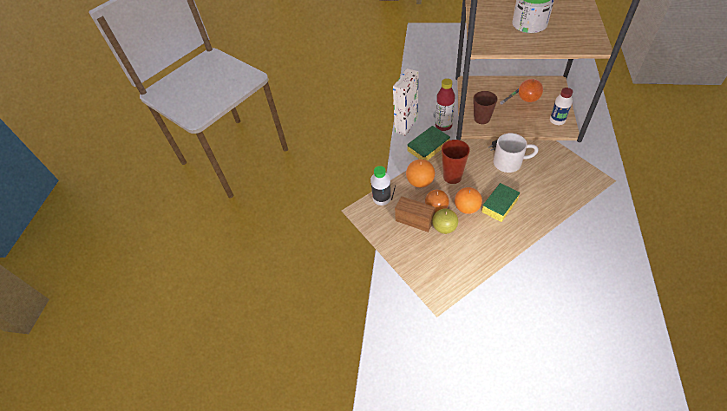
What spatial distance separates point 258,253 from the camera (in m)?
2.014

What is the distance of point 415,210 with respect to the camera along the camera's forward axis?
1.153 metres

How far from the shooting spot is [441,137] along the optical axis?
134.2 centimetres

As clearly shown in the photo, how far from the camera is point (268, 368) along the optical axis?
1.703 m

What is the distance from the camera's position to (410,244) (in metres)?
1.160

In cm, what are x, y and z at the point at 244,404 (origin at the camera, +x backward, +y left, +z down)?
(-163.1, 42.5, 71.0)

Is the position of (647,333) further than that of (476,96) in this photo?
No

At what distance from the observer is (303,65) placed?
2.827 m

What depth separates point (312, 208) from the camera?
2142 mm

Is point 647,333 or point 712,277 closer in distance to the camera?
point 647,333

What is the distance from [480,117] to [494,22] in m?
0.266

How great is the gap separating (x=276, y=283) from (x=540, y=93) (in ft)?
4.066

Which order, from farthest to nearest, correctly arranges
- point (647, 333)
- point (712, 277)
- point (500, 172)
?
point (712, 277) > point (500, 172) > point (647, 333)

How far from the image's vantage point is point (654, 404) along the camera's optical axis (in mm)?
894

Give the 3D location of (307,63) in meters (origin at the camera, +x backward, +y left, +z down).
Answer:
(-2.834, 0.347, -0.879)

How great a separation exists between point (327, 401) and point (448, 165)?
961mm

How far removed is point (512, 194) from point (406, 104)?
38.9 cm

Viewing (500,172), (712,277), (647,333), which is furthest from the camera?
(712,277)

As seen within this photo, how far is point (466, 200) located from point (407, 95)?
353 mm

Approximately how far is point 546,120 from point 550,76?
21.1 cm

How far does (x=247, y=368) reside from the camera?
5.607ft

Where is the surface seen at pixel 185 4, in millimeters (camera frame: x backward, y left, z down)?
(-1990, 776, -874)
